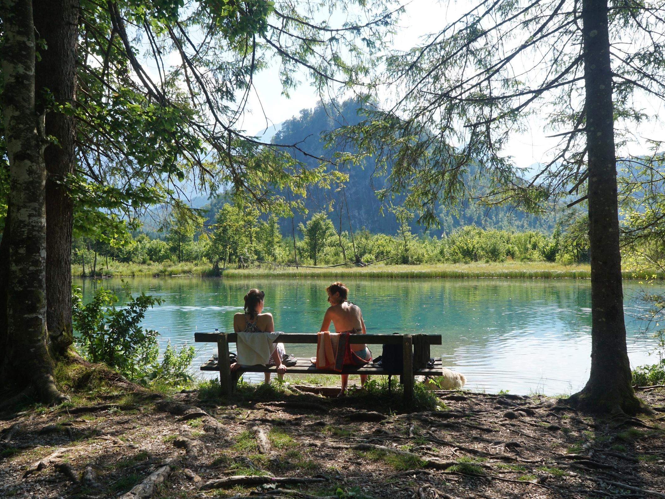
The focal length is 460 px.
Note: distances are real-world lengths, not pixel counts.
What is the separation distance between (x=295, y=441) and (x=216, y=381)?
244 cm

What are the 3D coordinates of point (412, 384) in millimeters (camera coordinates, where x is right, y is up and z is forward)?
(886, -1484, 5004)

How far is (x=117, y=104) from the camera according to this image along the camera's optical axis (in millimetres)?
5499

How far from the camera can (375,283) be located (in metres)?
40.9

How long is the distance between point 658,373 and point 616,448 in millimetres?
3713

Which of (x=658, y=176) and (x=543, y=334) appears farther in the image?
(x=543, y=334)

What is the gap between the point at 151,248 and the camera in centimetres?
7807

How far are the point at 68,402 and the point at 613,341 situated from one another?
5.77 m

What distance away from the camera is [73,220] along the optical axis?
18.8ft

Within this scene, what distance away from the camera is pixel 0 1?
475 cm

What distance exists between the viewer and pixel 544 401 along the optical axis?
18.4 feet

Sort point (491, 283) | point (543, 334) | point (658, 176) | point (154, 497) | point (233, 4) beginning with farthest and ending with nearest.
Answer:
1. point (491, 283)
2. point (543, 334)
3. point (658, 176)
4. point (233, 4)
5. point (154, 497)

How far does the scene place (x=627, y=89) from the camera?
6.02m

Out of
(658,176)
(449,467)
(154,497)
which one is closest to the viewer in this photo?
(154,497)

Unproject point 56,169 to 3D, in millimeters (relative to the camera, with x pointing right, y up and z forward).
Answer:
(-3211, 935, 5424)

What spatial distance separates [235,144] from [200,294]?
26844 mm

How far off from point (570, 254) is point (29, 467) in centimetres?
775

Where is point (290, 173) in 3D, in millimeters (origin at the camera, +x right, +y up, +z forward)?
(-662, 1189, 7198)

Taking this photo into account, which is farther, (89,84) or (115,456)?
(89,84)

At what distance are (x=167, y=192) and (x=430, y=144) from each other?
4081 millimetres

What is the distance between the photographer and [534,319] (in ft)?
62.4

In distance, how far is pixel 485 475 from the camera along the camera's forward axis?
3.16 m

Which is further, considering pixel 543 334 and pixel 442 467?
pixel 543 334
